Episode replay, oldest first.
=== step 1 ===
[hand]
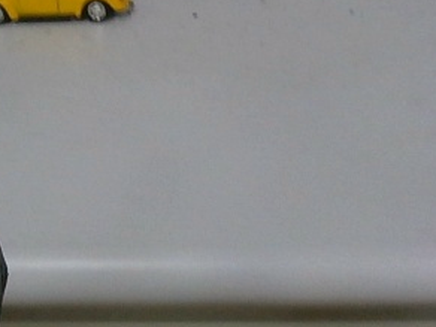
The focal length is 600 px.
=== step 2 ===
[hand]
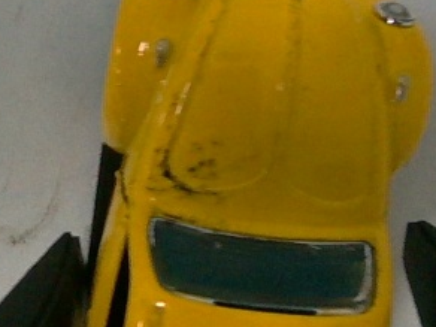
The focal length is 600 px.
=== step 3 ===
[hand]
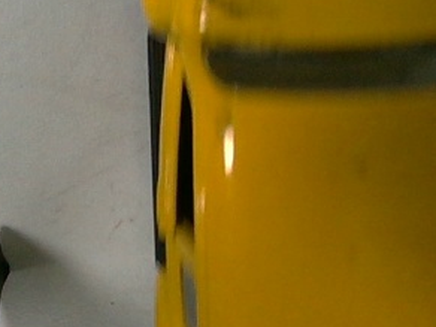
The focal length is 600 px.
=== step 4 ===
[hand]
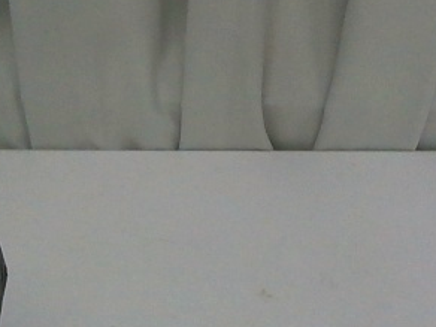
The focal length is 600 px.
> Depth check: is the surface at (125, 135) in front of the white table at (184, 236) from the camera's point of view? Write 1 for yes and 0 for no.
0
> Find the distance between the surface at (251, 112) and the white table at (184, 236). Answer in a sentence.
Measured in 3D, the distance from the surface at (251, 112) to the white table at (184, 236) is 13.0cm.
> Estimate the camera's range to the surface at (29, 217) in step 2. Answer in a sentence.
From where the picture was taken, the surface at (29, 217) in step 2 is about 10.4cm away.
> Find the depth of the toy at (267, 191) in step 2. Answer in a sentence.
The camera is separated from the toy at (267, 191) in step 2 by 8.1cm.
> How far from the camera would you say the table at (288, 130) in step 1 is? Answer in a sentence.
From the lens, the table at (288, 130) in step 1 is about 36.4cm away.
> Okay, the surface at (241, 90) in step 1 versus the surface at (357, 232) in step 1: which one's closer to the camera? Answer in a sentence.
Of the surface at (241, 90) in step 1 and the surface at (357, 232) in step 1, the one in front from the camera's view is the surface at (357, 232) in step 1.
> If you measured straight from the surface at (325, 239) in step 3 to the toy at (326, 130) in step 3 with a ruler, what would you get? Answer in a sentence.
The distance separating the surface at (325, 239) in step 3 and the toy at (326, 130) in step 3 is roughly 1.2cm.
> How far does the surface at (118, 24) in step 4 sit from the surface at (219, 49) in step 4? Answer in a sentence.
The actual distance between the surface at (219, 49) in step 4 and the surface at (118, 24) in step 4 is close to 8.5cm.
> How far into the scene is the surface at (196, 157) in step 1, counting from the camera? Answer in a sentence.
The surface at (196, 157) in step 1 appears at a camera distance of 33.9cm.
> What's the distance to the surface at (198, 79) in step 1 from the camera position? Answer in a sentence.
The camera sees the surface at (198, 79) in step 1 at a depth of 40.9cm.
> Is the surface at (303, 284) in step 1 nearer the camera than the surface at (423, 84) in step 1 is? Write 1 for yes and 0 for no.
1
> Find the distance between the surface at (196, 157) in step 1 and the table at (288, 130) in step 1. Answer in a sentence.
Taking depth into account, the surface at (196, 157) in step 1 and the table at (288, 130) in step 1 are 6.3cm apart.
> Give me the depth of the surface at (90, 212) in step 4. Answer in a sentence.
The range from the camera to the surface at (90, 212) in step 4 is 50.1cm.
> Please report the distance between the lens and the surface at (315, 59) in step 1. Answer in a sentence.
From the lens, the surface at (315, 59) in step 1 is about 43.9cm away.
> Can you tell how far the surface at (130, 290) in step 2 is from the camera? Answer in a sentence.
Relative to the camera, the surface at (130, 290) in step 2 sits at a depth of 7.9cm.
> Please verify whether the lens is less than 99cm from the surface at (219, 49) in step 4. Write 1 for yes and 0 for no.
1
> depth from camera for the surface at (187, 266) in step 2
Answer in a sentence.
The z-distance from the camera to the surface at (187, 266) in step 2 is 7.9cm.
